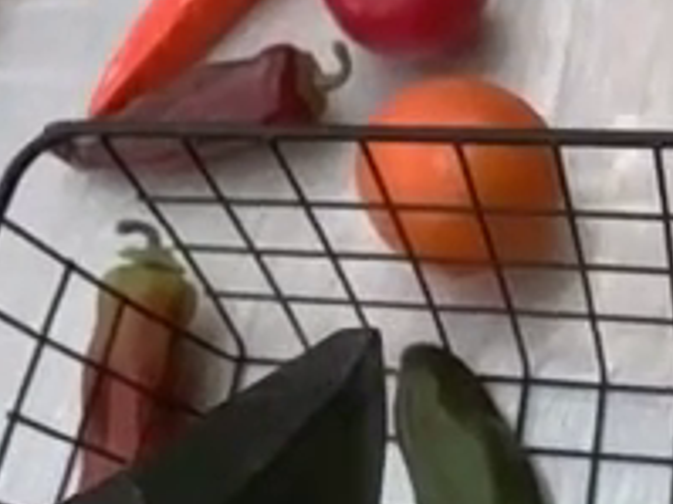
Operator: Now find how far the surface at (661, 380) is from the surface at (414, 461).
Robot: 91 millimetres
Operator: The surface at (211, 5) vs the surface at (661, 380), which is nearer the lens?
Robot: The surface at (661, 380)
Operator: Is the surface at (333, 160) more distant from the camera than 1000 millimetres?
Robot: No
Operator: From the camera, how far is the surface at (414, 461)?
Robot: 367 millimetres
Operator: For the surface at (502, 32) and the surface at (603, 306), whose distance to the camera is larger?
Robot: The surface at (502, 32)
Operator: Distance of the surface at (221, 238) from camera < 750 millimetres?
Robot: Yes
